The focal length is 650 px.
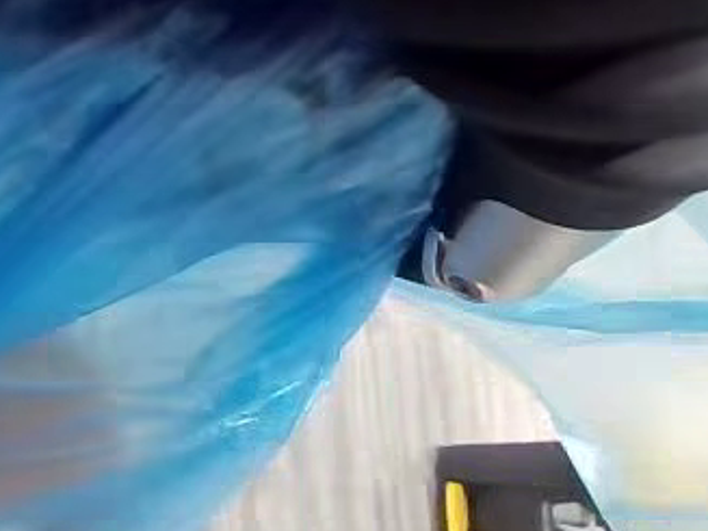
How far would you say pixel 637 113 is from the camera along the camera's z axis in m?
0.068

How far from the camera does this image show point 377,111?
0.289 ft

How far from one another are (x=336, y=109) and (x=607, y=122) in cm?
3.4

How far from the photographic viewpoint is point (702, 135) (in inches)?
2.89

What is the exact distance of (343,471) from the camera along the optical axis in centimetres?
118.6

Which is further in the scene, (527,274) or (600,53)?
(527,274)

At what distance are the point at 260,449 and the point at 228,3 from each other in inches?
3.09

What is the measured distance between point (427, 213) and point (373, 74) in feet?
0.088

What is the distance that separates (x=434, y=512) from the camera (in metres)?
1.471

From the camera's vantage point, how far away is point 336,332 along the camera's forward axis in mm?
115

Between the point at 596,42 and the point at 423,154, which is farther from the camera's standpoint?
the point at 423,154

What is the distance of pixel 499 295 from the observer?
0.110 metres

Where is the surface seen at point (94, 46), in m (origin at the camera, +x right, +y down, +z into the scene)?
(-0.033, -0.027, 0.077)

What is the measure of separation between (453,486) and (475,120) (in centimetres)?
156.9

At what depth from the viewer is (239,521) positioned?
3.167ft

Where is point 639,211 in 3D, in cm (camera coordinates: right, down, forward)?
(3.5, -0.7, 8.7)

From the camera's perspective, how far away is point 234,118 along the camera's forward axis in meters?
0.086

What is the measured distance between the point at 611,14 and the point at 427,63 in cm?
2.0

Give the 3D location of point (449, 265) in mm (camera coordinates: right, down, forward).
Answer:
(15, 0, 109)

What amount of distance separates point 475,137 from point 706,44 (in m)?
0.029
